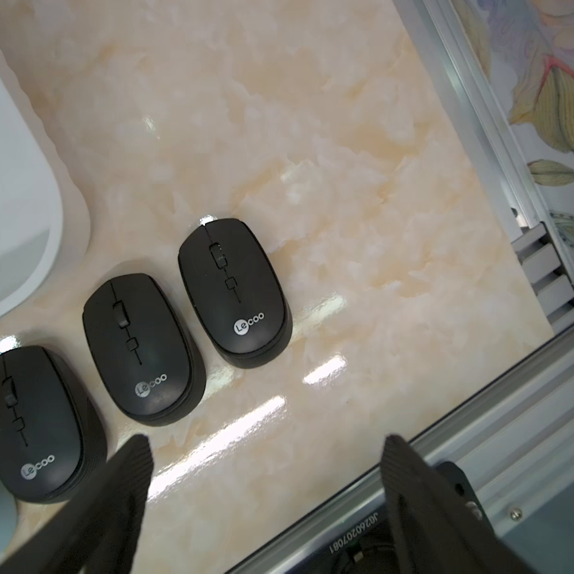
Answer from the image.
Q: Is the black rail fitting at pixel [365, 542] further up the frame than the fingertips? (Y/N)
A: N.
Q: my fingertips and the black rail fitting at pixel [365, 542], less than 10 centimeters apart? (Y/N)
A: N.
